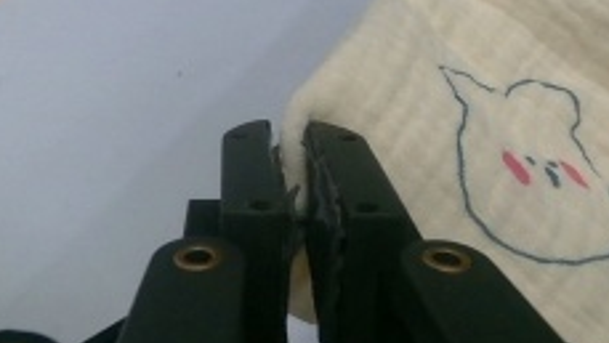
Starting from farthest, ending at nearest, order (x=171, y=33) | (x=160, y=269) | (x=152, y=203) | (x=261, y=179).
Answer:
(x=171, y=33) > (x=152, y=203) > (x=261, y=179) > (x=160, y=269)

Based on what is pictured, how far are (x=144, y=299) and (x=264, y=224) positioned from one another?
2.3 cm

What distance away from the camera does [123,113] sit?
0.29m

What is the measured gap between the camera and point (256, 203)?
0.09m

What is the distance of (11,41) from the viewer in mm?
314

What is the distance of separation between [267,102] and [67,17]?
0.431ft

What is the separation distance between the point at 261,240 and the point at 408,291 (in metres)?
0.02

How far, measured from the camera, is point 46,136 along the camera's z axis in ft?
0.93

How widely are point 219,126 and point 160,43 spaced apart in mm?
64

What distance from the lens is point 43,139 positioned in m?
0.28

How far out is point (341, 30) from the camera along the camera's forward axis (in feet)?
1.01

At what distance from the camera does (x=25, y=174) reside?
27.3 cm

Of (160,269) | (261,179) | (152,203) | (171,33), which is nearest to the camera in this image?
(160,269)

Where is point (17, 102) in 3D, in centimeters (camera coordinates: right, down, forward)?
(-15.2, -3.7, 29.3)

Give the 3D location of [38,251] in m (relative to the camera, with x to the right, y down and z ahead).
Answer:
(-0.122, 0.037, 0.253)

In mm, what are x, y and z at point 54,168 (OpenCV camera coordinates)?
(-123, -1, 274)

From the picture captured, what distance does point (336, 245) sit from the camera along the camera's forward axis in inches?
3.37

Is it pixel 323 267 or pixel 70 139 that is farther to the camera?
pixel 70 139

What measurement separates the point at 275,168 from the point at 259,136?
17 millimetres

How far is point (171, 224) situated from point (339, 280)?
18.6 cm

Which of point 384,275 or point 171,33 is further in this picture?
point 171,33

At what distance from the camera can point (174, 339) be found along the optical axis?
0.06 metres

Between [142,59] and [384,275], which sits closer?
[384,275]
